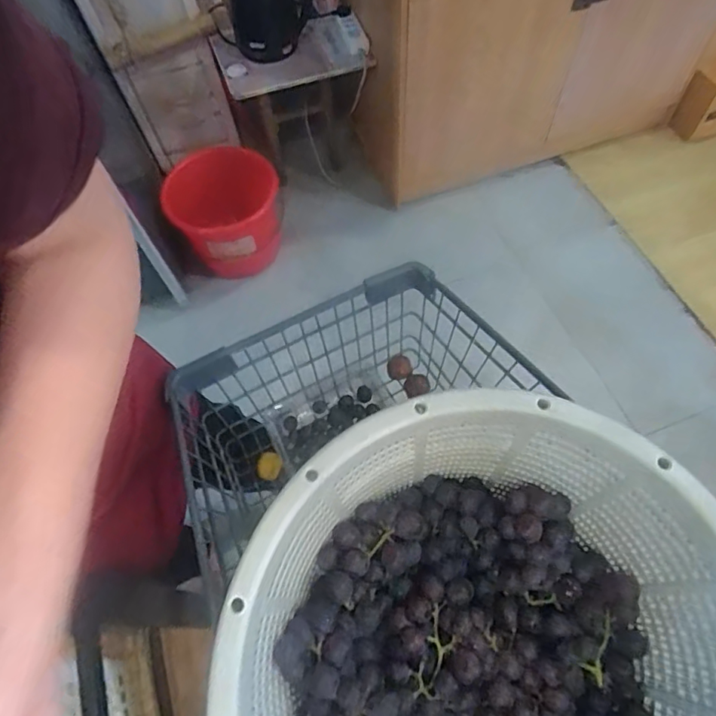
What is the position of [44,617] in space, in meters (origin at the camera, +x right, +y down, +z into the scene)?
(-0.175, 0.144, 0.307)

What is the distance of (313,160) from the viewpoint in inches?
61.08

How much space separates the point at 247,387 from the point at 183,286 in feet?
2.684

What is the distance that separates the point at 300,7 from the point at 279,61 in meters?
0.131

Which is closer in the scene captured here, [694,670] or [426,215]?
[694,670]

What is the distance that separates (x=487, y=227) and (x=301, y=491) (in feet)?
3.930

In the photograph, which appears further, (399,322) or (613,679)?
(399,322)

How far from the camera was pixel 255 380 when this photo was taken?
72.1cm

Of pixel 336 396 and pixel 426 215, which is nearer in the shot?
pixel 336 396

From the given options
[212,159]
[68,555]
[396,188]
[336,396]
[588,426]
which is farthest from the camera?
[396,188]

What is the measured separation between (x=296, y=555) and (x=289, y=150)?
1.346 m

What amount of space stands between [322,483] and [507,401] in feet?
0.541

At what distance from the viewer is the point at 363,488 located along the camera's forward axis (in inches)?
19.53

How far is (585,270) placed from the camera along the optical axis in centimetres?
136.4

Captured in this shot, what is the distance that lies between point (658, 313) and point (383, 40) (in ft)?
3.166

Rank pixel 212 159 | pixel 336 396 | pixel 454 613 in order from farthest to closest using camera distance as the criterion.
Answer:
1. pixel 212 159
2. pixel 336 396
3. pixel 454 613

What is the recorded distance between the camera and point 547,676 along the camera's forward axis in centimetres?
47.9

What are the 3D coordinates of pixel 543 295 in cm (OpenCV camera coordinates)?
(49.9, -16.8, 138.3)

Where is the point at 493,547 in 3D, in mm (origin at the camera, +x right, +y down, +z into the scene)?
(133, 185, 519)

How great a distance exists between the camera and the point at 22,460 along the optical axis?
1.058ft

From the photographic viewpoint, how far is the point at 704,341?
1.256 metres

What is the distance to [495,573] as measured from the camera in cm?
52.5

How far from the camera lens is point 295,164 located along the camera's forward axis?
1580mm
